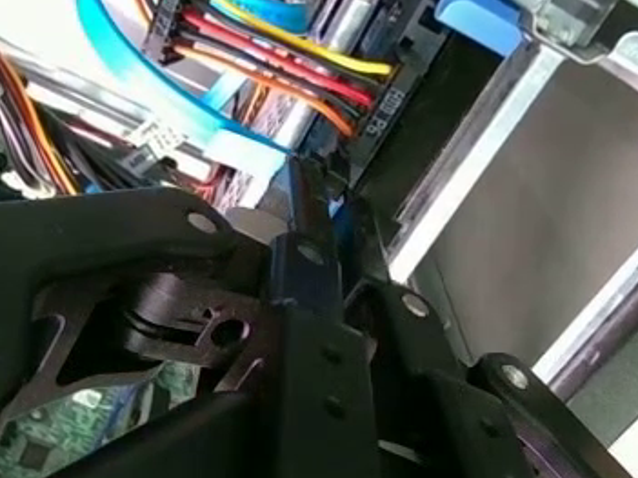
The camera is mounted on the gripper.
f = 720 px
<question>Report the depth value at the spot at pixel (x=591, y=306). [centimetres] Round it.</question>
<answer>Approximately 17 cm.</answer>
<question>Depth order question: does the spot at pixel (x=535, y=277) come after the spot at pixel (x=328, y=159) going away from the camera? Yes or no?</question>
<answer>Yes.</answer>
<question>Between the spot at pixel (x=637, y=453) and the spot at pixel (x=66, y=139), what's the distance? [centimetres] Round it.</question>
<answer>Approximately 36 cm.</answer>
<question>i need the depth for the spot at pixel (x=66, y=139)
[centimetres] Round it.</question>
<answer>Approximately 25 cm.</answer>
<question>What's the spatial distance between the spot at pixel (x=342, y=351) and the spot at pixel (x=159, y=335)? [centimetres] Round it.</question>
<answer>Approximately 3 cm.</answer>
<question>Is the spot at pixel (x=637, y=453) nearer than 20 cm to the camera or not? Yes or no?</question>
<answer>No.</answer>
